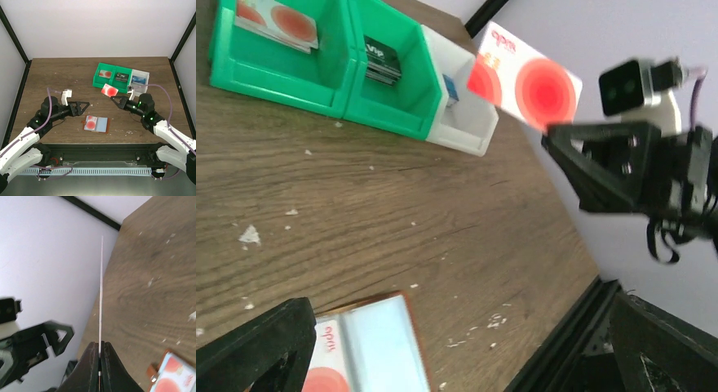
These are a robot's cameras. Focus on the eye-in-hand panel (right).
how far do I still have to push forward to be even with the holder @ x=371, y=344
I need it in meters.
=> 0.132 meters
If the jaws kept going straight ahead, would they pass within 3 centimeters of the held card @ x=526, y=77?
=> no
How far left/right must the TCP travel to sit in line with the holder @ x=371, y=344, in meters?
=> 0.080 meters left
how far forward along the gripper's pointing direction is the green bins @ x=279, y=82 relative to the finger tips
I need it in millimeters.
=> 257 millimeters
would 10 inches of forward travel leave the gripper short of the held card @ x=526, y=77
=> no
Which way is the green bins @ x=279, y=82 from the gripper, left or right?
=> left
